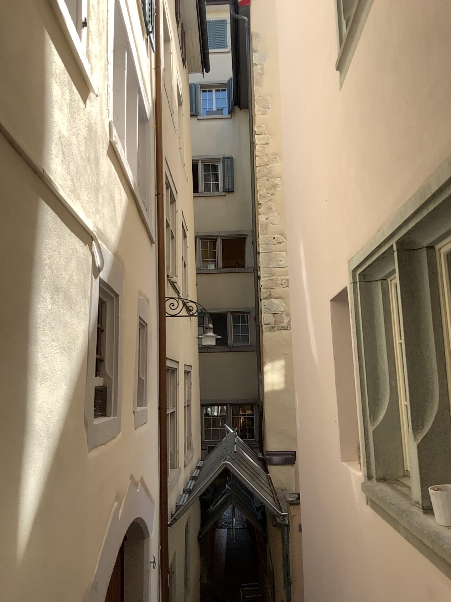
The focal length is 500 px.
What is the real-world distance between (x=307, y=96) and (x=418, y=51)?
8.86 ft

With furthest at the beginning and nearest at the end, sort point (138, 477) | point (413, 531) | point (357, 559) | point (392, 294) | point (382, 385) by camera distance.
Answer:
point (138, 477), point (357, 559), point (382, 385), point (392, 294), point (413, 531)

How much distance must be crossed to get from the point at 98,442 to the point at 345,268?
1983 millimetres

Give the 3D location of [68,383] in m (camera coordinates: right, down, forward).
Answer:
(-0.83, 0.44, 2.62)

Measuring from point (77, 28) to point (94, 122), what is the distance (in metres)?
0.56

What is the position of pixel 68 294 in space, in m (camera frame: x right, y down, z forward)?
(-0.84, -0.03, 2.66)

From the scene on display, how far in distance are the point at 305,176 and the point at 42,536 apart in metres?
3.80

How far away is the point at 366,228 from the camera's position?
108 inches

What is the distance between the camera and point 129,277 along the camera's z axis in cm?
444

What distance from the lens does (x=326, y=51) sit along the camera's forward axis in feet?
12.1

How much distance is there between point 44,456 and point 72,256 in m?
1.07

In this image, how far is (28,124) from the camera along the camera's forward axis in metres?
2.11

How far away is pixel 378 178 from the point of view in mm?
2520

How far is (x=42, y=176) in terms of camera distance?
2.28 meters

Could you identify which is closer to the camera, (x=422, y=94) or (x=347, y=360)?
(x=422, y=94)

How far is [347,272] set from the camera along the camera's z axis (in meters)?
3.28

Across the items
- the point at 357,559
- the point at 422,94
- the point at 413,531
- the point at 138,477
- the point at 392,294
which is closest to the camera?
the point at 422,94

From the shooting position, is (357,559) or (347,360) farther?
(347,360)

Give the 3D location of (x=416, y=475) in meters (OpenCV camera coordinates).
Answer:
(0.84, 0.78, 2.21)

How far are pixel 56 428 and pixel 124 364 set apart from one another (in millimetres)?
1771

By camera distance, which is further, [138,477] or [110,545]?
[138,477]

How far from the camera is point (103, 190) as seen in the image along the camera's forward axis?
12.0ft

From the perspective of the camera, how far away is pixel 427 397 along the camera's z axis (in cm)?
227
